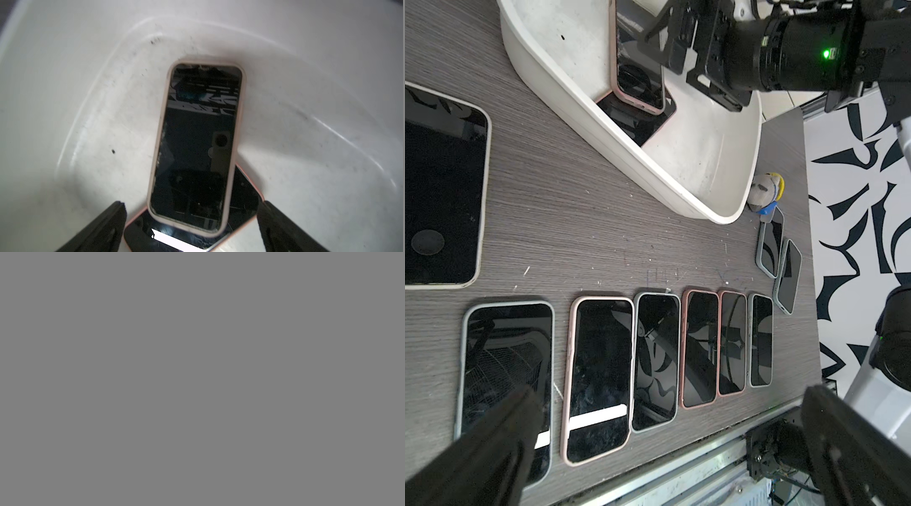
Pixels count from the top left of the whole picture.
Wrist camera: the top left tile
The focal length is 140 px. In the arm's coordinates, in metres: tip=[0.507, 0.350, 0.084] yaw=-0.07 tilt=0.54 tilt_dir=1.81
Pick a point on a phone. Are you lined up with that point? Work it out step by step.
Phone: pixel (196, 135)
Spot straight below the gripper: (205, 186)
Offset right in the image ≈ -0.009 m
Offset up in the image ≈ 0.045 m
Image right, in the arm's axes = (cos(yaw), sin(yaw)) = (cos(-0.07), sin(-0.07)) = (0.998, -0.070)
Image up, in the arm's axes = (-sin(yaw), cos(yaw)) = (0.070, 0.998)
Move = offset right × image right + offset up × image up = -0.009 × (0.998, -0.070) + 0.045 × (0.070, 0.998) = (-0.006, 0.046) m
Goal = tip + move = (0.507, 0.350) + (-0.006, 0.046) = (0.501, 0.396) m
Distance to move = √((-0.006)² + 0.046²) = 0.046 m
Lined up (within 0.02 m)? 0.046 ≥ 0.02, so no
